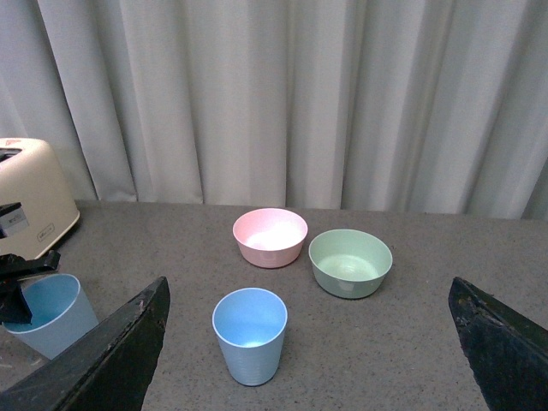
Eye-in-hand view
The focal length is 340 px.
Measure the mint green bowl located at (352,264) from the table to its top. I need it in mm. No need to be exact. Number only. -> 46
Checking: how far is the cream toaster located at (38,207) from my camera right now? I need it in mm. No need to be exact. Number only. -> 530
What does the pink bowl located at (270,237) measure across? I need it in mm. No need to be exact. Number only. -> 111
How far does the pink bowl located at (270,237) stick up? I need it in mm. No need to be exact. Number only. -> 46
